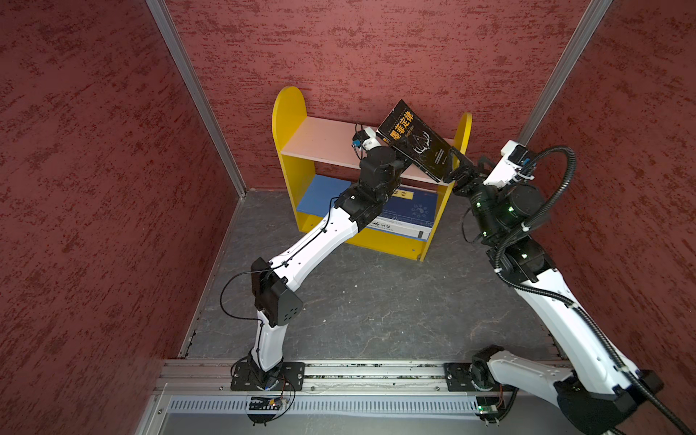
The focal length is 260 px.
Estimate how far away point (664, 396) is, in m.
0.578
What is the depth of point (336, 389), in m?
0.739
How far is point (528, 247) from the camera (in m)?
0.472
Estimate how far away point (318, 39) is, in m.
0.794
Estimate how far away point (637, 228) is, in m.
0.634
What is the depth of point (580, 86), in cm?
80.5
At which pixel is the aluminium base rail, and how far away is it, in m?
(372, 389), 0.743 m
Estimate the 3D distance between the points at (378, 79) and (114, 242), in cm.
86.4
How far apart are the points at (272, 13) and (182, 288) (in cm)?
87.3
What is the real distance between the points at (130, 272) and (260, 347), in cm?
38.5
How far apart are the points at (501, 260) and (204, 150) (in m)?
1.025
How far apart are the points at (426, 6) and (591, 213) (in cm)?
75.6
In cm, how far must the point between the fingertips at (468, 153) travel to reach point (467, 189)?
10.4
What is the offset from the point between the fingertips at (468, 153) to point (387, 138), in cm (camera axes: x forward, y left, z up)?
7.2, 17.5, 5.5
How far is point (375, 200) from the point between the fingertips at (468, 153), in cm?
24.1
